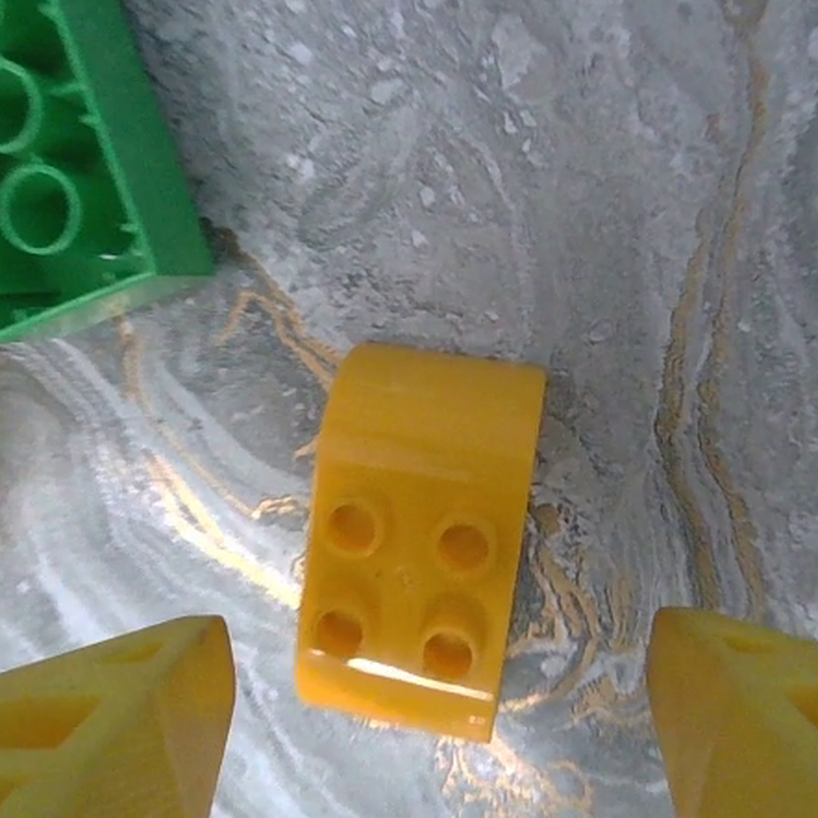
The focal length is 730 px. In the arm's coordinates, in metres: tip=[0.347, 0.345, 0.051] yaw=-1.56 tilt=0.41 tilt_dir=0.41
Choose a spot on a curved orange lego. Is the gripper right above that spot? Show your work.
Curved orange lego: pixel (417, 541)
Going straight down, the gripper lands at: (453, 616)
Gap right in the image ≈ -0.006 m
Gap up in the image ≈ 0.010 m
Image right, in the arm's axes = (cos(yaw), sin(yaw)) = (cos(-1.56), sin(-1.56)) = (0.011, -1.000)
Image up, in the arm's axes = (-sin(yaw), cos(yaw)) = (1.000, 0.011)
Move = gap right × image right + gap up × image up = -0.006 × (0.011, -1.000) + 0.010 × (1.000, 0.011) = (0.010, 0.006) m
Goal = tip + move = (0.347, 0.345) + (0.010, 0.006) = (0.357, 0.351) m
Distance to move = √(0.010² + 0.006²) = 0.012 m
Lined up (within 0.02 m)? 0.012 < 0.02, so yes
